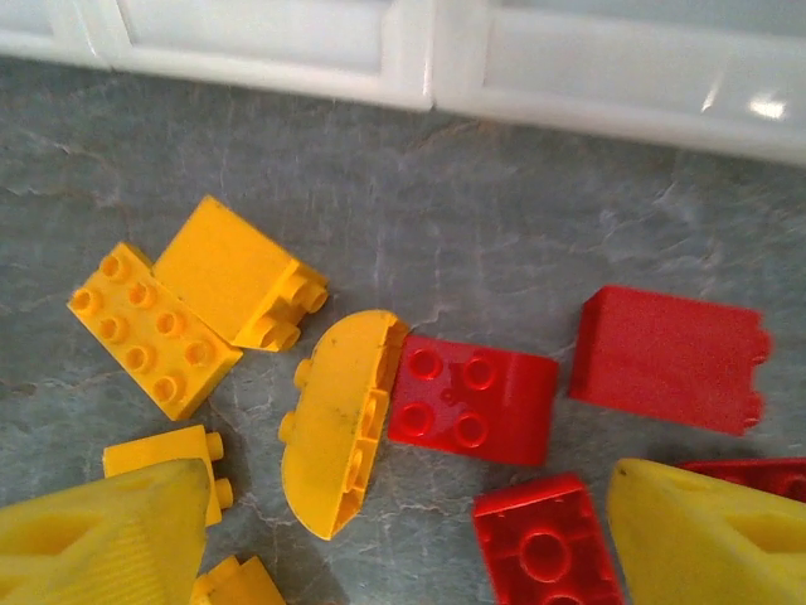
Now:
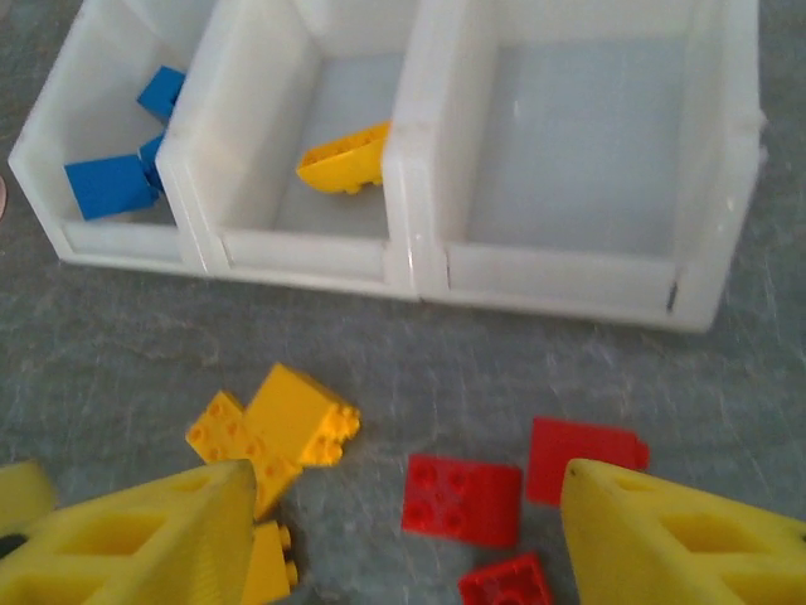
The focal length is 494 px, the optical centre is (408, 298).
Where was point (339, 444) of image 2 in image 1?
[295, 321]
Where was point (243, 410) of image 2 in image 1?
[154, 268]
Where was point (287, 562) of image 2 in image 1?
[218, 478]
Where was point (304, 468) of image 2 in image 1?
[244, 352]
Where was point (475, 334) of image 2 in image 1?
[500, 176]
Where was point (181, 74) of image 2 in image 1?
out of view
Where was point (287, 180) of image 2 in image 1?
out of view
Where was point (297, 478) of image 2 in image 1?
[234, 365]
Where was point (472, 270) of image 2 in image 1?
[526, 53]
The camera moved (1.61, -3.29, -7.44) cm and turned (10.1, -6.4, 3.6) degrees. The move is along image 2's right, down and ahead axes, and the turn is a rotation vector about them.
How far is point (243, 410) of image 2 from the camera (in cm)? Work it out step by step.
In image 1: (154, 268)
Lens distortion: small
Without the rotation = (154, 268) rotated by (-10.1, 6.4, -3.6) degrees = (220, 368)
Disparity in y = 368 - 410 = -42 px
Pixels from centre = 368 - 298 = 70 px
Depth = (focal length * move down - pixels from centre * move ahead) / disparity = (494 * (-3.29) - 70 * (-7.44)) / (-42) = (-1625.26 - (-520.8)) / (-42) = -1104.46 / (-42) = 26.3 cm
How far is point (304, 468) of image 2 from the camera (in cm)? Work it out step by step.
In image 1: (244, 352)
Lens distortion: small
Without the rotation = (244, 352) rotated by (-10.1, 6.4, -3.6) degrees = (305, 448)
Disparity in y = 448 - 468 = -20 px
Pixels from centre = 448 - 298 = 150 px
Depth = (focal length * move down - pixels from centre * move ahead) / disparity = (494 * (-3.29) - 150 * (-7.44)) / (-20) = (-1625.26 - (-1116)) / (-20) = -509.26 / (-20) = 25.5 cm
